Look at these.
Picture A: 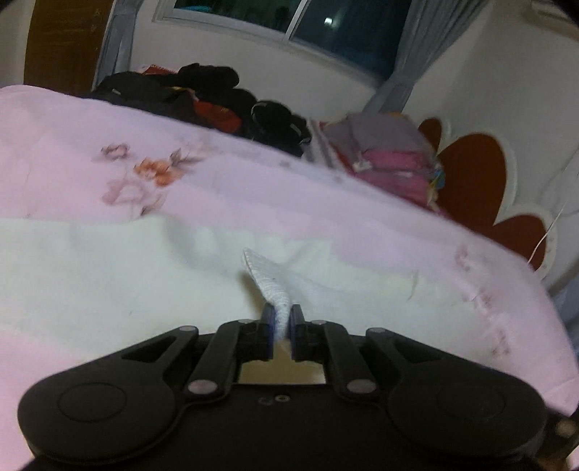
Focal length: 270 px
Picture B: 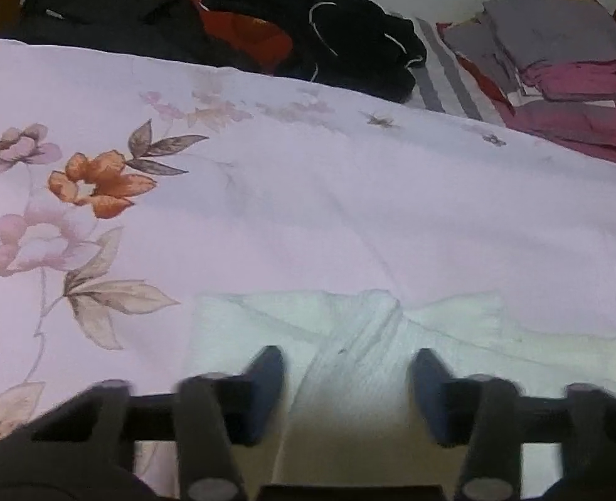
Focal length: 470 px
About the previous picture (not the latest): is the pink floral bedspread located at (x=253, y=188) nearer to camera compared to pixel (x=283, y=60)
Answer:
Yes
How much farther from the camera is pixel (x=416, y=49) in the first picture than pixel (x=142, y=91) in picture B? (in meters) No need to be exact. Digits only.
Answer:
1.0
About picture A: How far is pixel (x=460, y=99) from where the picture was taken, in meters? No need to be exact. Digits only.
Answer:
1.4
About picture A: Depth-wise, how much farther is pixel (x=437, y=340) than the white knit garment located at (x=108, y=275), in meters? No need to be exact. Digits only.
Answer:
0.1
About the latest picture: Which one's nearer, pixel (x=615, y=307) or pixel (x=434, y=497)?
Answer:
pixel (x=434, y=497)
